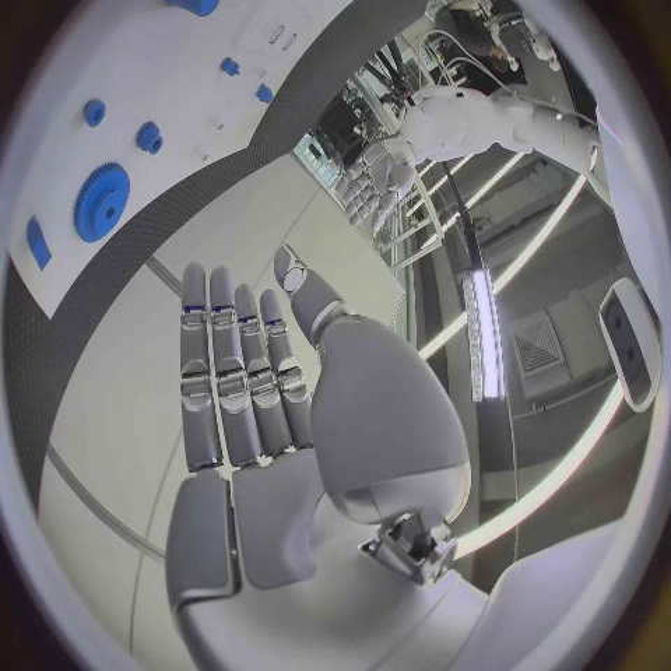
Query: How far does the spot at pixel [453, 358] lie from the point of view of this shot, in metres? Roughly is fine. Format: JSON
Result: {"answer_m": 1.98}
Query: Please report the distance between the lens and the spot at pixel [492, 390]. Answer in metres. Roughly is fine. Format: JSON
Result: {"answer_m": 0.44}
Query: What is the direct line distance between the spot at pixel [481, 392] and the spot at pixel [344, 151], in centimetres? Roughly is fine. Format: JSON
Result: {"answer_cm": 191}
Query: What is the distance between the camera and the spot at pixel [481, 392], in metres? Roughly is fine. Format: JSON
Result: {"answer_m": 0.47}
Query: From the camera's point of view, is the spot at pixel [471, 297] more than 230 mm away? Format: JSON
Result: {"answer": true}
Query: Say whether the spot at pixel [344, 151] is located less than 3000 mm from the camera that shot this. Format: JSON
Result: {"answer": true}
